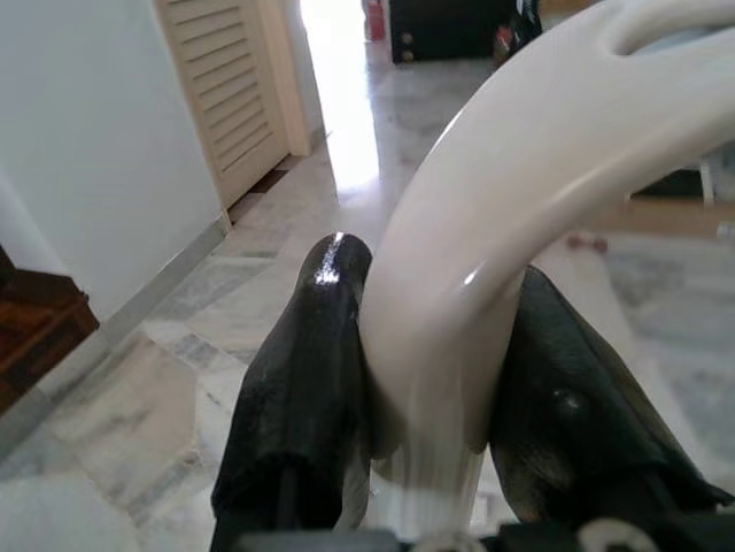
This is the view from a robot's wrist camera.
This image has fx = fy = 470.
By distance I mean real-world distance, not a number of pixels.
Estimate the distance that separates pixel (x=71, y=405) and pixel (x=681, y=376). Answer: 53.9 inches.
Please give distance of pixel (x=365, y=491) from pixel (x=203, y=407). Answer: 42.8 inches.
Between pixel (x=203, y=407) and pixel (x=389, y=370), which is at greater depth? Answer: Pixel (x=203, y=407).
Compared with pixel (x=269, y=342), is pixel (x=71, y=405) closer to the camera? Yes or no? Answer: No.
